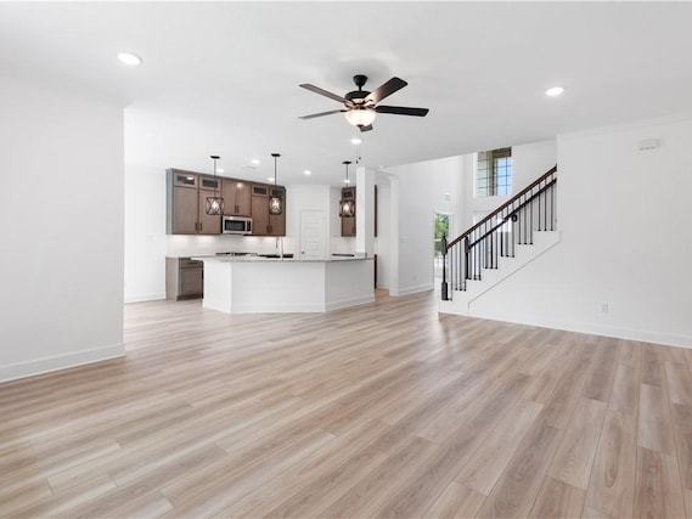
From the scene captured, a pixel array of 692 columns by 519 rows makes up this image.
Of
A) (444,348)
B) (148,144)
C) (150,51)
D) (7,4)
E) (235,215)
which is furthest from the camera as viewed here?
(235,215)

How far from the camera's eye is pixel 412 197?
8839 millimetres

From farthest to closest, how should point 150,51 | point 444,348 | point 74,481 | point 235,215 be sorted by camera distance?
point 235,215 > point 444,348 > point 150,51 > point 74,481

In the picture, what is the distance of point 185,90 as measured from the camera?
3700 mm

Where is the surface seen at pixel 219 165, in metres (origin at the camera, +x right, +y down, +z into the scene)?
(-2.51, -1.87, 7.35)

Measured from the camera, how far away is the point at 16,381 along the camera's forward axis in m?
3.27

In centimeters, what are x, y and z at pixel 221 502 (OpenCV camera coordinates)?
(-57, 112, 169)

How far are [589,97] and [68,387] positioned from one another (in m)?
5.62

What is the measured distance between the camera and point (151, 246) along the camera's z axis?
7871mm

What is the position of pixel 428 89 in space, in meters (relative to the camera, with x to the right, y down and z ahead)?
(0.82, -1.69, 3.56)

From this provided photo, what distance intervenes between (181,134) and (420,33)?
3.88 meters

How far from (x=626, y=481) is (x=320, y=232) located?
8.51 meters

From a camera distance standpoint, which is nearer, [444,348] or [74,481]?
[74,481]

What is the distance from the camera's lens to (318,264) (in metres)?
6.41

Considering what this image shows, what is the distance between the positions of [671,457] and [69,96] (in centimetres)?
547

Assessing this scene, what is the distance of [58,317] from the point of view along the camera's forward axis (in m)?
3.57

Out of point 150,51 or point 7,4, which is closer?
point 7,4

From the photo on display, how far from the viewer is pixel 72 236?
3.64 metres

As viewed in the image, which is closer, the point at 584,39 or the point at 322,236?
the point at 584,39

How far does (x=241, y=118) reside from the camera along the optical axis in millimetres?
4507

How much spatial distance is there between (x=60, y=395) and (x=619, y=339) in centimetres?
589

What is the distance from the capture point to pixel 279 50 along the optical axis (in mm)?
2912

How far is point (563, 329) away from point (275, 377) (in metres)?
4.02
